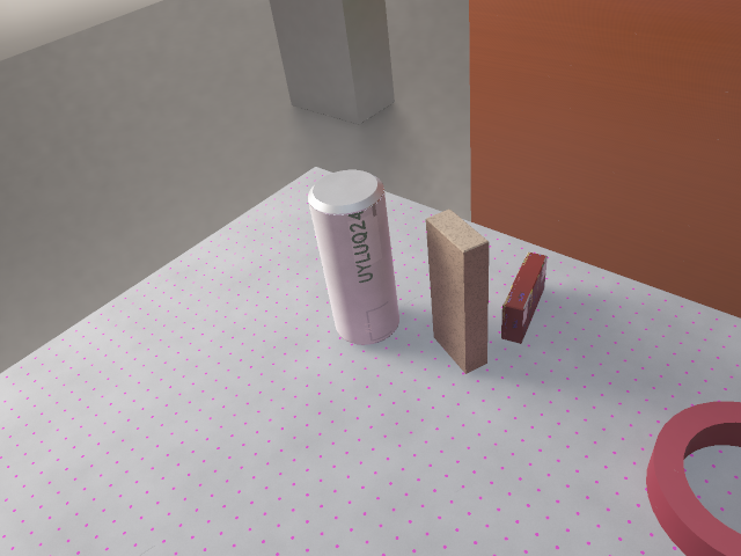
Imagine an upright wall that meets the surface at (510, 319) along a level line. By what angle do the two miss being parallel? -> 0 degrees
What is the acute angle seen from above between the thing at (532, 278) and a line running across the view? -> 63 degrees
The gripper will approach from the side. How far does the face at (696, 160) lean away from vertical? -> 0 degrees
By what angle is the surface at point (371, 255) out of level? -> 90 degrees
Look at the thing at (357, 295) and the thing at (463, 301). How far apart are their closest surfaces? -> 3.0 cm
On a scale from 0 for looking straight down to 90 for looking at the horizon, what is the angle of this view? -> 50 degrees
